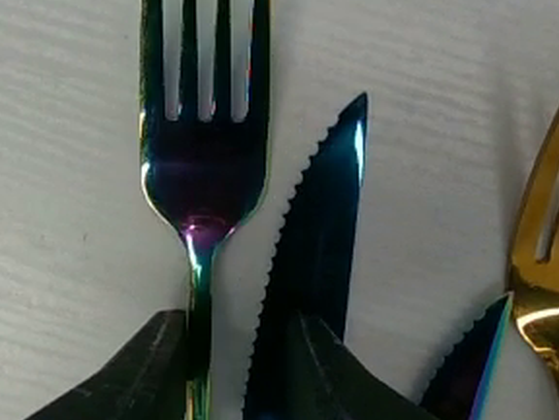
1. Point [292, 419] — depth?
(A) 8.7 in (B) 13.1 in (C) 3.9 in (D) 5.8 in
(D)
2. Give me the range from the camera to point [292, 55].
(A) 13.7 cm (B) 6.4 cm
(A)
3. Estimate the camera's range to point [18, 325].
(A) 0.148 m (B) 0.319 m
(A)
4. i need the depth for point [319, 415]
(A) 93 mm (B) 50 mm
(A)
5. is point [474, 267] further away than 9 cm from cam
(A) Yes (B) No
(A)
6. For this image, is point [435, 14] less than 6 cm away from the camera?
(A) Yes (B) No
(B)
